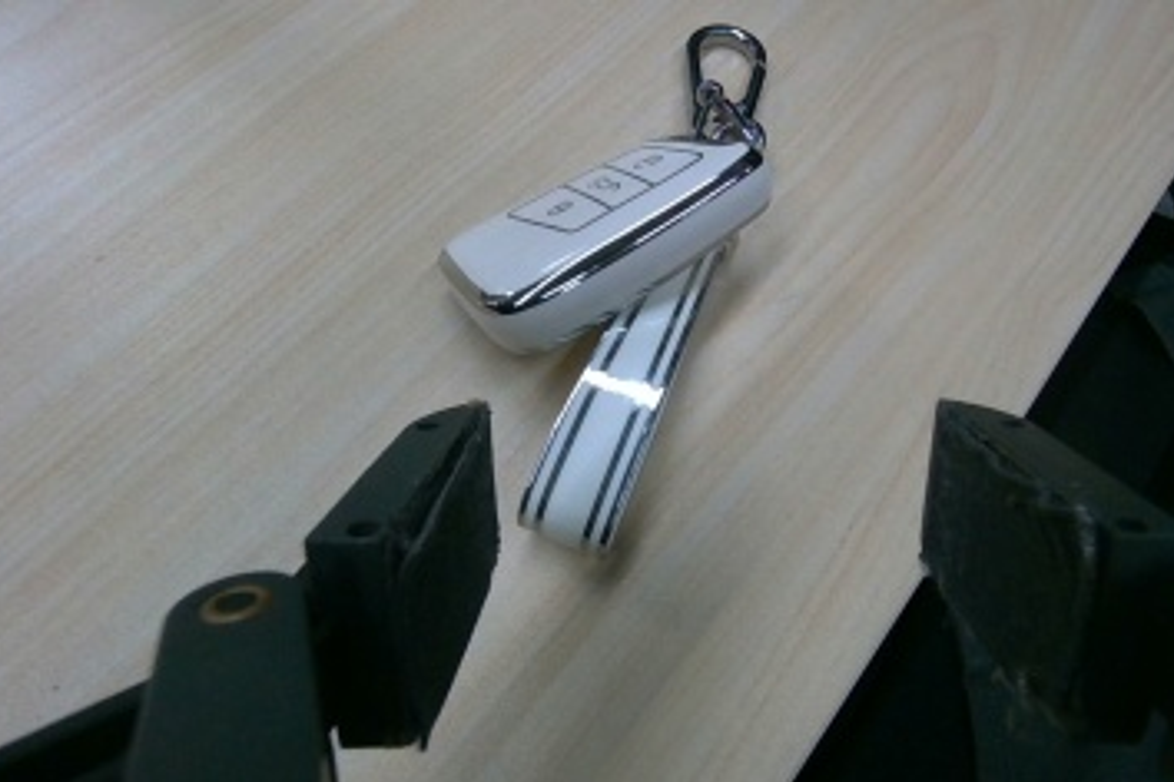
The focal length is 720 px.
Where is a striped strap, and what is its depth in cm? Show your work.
Pixel: (618, 412)
Opposite edges: (559, 542), (657, 285)
Size in pixels = √((657 - 559)² + (542 - 285)²) = 275 px
Physical size ≈ 5.5 cm
Distance from the camera = focal length × physical size / size in pixels = 720 × 5.5 / 275 = 14.4 cm
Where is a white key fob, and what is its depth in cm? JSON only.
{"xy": [608, 240], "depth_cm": 13.6}
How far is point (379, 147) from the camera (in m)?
0.176
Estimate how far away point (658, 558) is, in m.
0.142
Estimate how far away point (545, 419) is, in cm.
15.1
